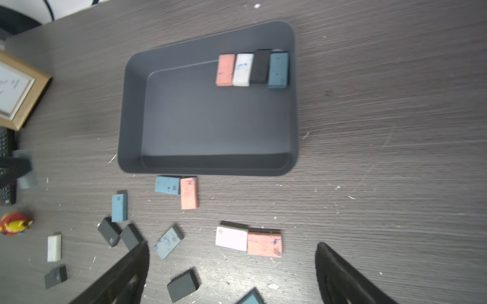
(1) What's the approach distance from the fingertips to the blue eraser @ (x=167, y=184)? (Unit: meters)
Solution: 0.161 m along the approach axis.
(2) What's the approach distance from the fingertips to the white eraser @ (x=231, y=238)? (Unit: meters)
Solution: 0.100 m along the approach axis.
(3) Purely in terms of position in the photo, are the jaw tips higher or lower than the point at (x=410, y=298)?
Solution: In the photo, the jaw tips appear higher than the point at (x=410, y=298).
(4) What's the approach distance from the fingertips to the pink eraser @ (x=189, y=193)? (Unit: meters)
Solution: 0.145 m along the approach axis.
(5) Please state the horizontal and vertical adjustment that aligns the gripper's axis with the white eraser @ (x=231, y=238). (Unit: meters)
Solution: You'd move 0.008 m left and 0.118 m down.
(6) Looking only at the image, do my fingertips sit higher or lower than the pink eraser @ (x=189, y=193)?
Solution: The fingertips are lower in the image.
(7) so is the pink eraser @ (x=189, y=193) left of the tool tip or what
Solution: yes
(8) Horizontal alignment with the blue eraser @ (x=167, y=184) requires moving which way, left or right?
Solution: That's left.
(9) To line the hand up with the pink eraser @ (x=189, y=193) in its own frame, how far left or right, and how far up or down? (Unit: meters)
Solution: It's 0.075 m left and 0.082 m down.
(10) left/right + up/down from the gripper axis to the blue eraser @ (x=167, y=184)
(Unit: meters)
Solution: Go 0.113 m left and 0.078 m down.
